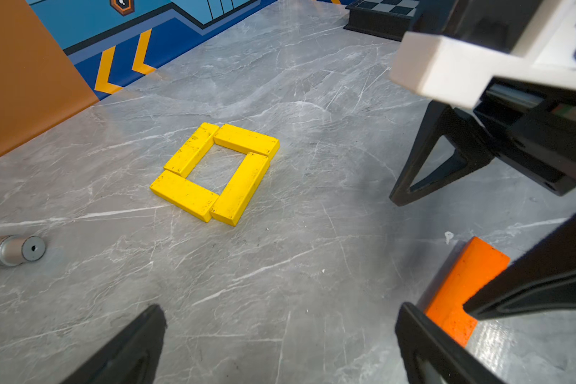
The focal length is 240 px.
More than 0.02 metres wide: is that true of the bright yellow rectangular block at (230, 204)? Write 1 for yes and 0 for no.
1

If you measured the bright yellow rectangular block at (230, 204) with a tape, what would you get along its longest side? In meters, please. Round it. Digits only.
0.09

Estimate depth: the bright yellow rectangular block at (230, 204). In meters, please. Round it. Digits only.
0.27

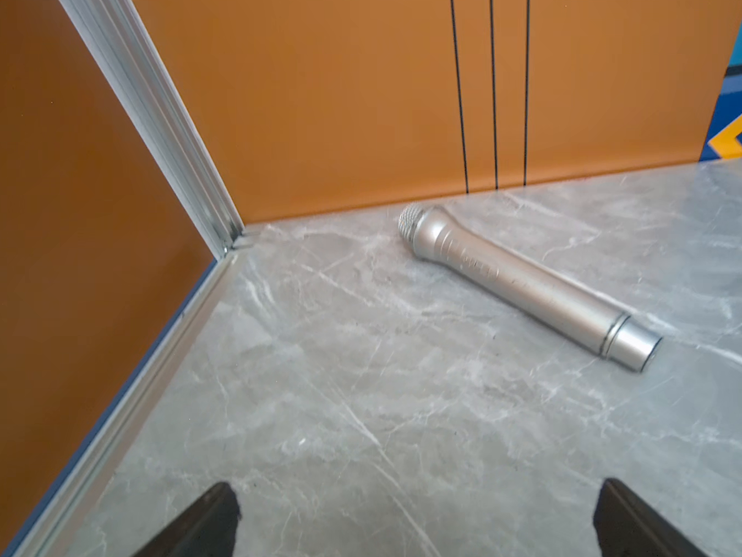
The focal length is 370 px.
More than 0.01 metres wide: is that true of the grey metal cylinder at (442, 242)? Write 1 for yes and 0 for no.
1

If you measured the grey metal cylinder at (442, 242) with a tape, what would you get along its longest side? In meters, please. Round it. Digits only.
0.22

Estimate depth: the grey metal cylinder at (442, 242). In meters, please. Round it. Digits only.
0.32

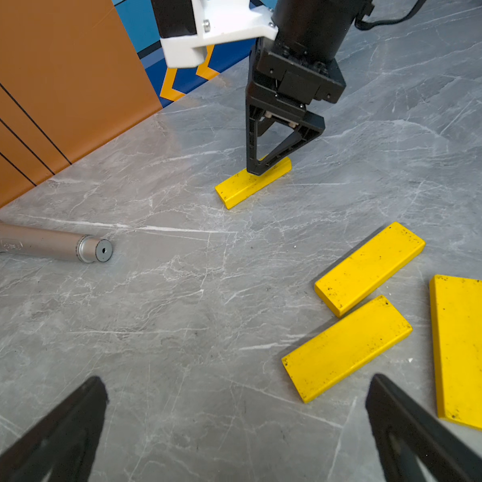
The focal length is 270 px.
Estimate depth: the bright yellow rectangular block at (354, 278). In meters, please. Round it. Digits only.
0.22

